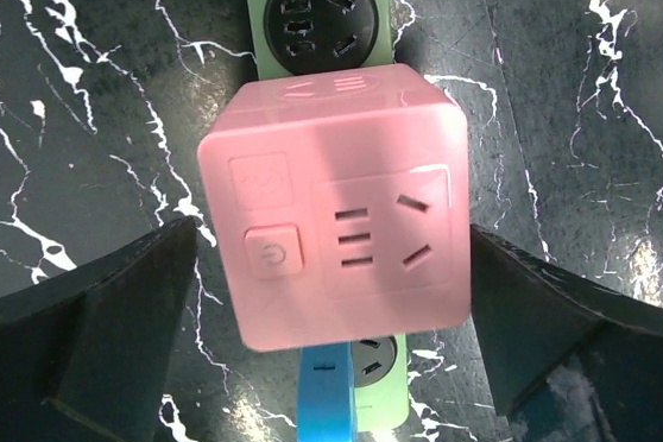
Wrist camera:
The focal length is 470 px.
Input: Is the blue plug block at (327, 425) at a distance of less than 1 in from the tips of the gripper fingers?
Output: Nope.
